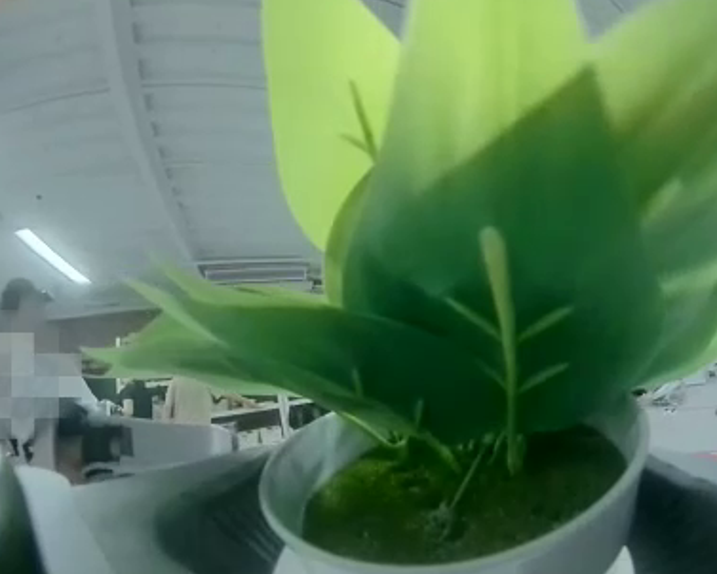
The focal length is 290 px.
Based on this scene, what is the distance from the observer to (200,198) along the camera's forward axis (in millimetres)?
2630

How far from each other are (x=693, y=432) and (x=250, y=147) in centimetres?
418.3

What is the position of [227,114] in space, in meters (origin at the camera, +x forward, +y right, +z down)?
(1.854, -0.941, -1.147)

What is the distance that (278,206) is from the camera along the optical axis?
115.32 inches

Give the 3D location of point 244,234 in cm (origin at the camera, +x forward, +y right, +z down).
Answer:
(329.9, -128.4, -58.2)

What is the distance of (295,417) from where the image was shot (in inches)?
133.53

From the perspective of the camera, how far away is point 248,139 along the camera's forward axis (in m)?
2.099

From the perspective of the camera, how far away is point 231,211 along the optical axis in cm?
289.8

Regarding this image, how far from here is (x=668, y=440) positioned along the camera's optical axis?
3.864 feet

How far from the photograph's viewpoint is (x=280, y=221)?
3.173m

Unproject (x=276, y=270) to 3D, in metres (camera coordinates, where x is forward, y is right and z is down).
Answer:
(3.882, -1.067, -0.213)

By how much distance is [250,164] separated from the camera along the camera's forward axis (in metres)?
2.342

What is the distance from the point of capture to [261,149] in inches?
86.63
